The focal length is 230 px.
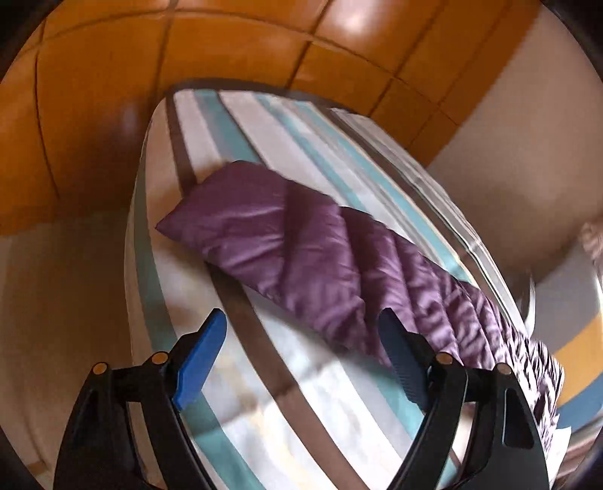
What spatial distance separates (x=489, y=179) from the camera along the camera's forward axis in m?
1.00

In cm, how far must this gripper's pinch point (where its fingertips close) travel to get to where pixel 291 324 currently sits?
1.2

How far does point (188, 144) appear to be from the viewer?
217mm

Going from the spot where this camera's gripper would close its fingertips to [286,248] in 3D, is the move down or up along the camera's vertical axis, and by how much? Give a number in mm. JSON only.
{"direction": "up", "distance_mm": 38}

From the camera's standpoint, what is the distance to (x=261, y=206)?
0.16m

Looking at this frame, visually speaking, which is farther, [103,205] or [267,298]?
[103,205]

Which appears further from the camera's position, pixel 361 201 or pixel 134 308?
pixel 361 201

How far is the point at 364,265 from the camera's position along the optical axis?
0.548 feet

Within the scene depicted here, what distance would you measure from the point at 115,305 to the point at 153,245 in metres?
0.61

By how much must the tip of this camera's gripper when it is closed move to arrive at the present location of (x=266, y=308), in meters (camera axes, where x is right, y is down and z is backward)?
(-0.021, -0.001, -0.008)

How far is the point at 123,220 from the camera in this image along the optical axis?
26.20 inches

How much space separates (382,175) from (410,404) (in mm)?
325

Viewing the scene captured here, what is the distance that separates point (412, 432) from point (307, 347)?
0.11 meters

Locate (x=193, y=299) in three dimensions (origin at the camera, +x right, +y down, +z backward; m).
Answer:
(-0.064, 0.028, -0.127)

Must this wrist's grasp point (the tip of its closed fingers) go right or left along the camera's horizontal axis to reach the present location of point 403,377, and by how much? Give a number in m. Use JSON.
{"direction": "right", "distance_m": 0.041}

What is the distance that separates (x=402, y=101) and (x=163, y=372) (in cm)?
112.1

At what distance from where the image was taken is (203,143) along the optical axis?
22.7cm

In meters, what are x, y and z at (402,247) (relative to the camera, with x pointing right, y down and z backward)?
(0.097, -0.006, -0.207)

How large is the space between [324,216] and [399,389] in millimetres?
140

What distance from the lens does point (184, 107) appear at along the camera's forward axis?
0.872ft

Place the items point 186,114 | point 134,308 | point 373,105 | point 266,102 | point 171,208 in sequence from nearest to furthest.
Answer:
point 134,308 → point 171,208 → point 186,114 → point 266,102 → point 373,105

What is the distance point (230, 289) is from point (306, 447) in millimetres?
106

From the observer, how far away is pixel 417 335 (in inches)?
3.27

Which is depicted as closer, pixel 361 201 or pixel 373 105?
pixel 361 201

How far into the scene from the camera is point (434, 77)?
682mm

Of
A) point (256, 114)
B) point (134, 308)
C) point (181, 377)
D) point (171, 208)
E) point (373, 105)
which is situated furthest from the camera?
point (373, 105)

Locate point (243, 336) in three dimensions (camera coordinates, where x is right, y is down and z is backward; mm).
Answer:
(-32, 47, -124)
